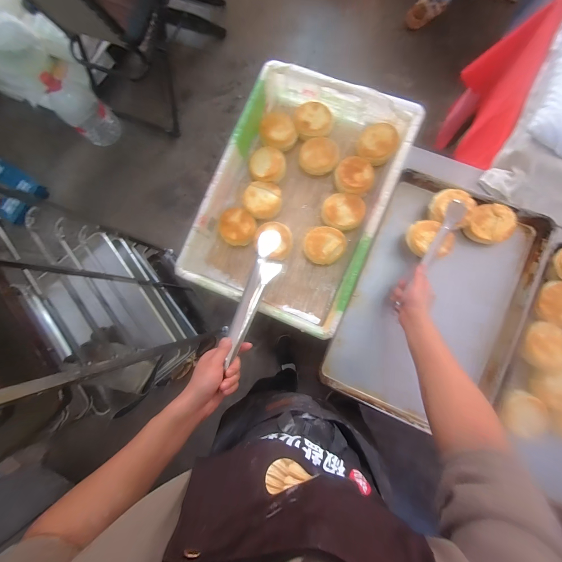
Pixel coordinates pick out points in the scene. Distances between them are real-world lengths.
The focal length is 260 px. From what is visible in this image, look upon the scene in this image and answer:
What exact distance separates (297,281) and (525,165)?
2.149ft

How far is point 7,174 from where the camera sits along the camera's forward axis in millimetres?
1498

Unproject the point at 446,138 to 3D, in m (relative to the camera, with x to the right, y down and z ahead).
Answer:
(0.906, -0.780, 1.442)

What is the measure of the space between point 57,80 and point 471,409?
88.85 inches

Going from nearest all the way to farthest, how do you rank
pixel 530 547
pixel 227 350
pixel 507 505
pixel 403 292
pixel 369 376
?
pixel 530 547 → pixel 507 505 → pixel 227 350 → pixel 403 292 → pixel 369 376

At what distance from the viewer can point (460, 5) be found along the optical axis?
1.534 metres

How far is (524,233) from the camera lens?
2.206 feet

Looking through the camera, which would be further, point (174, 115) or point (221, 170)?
point (174, 115)

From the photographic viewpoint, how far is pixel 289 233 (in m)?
0.691

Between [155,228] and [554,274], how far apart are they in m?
1.914

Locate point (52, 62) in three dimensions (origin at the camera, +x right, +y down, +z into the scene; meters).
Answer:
(-1.245, -1.191, 1.439)

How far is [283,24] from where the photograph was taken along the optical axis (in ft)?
5.578

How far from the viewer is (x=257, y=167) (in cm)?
70.0

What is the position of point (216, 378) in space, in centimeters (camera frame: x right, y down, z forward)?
(-11.0, 16.5, 44.9)

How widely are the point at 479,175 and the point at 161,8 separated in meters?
1.660

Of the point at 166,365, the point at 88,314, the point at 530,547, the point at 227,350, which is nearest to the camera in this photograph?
the point at 530,547

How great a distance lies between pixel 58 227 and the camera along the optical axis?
88.7 centimetres

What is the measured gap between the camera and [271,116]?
68.3cm

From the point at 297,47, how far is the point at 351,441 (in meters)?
2.112

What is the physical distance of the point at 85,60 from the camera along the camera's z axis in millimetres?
1433

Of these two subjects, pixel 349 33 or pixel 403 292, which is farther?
pixel 349 33

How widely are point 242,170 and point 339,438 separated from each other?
66.7cm
